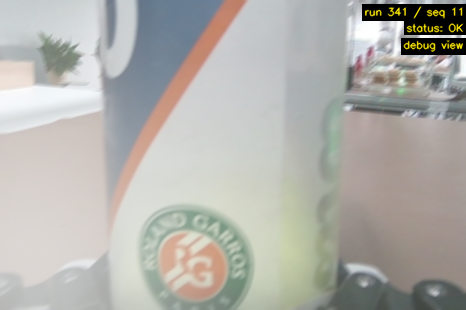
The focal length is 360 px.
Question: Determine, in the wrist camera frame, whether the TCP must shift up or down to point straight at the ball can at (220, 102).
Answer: Up

